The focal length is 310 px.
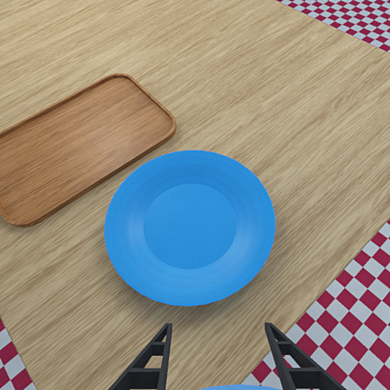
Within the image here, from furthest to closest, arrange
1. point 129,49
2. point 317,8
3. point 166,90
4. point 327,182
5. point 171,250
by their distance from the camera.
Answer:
point 317,8
point 129,49
point 166,90
point 327,182
point 171,250

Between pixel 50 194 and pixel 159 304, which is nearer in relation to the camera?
pixel 159 304

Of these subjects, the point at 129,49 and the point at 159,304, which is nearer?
the point at 159,304

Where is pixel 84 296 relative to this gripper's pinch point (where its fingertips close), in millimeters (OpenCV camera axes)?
(-145, 51, 200)

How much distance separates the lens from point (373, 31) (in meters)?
1.710

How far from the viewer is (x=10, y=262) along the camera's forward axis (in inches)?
15.37

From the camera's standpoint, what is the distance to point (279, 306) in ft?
1.125

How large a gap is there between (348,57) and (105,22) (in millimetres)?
495

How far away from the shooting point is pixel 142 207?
16.20 inches

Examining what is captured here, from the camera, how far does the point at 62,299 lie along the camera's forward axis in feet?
1.191

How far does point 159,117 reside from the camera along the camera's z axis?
498 millimetres

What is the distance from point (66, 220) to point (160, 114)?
8.79 inches

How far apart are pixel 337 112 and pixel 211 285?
13.41 inches

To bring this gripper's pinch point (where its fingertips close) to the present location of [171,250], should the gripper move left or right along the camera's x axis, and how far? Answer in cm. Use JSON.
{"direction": "left", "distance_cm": 4.2}

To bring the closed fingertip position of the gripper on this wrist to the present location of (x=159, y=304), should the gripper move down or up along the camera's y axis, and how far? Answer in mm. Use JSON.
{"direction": "down", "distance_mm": 57}

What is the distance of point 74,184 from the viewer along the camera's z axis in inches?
17.39

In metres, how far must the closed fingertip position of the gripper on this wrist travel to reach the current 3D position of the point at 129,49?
0.582

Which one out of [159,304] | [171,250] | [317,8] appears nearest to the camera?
[159,304]

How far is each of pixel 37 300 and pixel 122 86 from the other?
37.0cm

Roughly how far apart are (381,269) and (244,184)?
902 millimetres

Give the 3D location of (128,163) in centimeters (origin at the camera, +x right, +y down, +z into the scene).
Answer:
(-9.8, -4.7, 45.1)

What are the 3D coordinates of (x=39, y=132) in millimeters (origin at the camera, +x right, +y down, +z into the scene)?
(-255, -103, 500)

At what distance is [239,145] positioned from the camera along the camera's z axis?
0.463m

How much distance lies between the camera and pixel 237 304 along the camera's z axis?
347mm

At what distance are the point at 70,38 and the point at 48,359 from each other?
0.595 metres

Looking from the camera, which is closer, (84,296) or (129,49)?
(84,296)

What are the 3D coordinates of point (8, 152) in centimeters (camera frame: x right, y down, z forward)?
(-29.4, -6.6, 48.1)
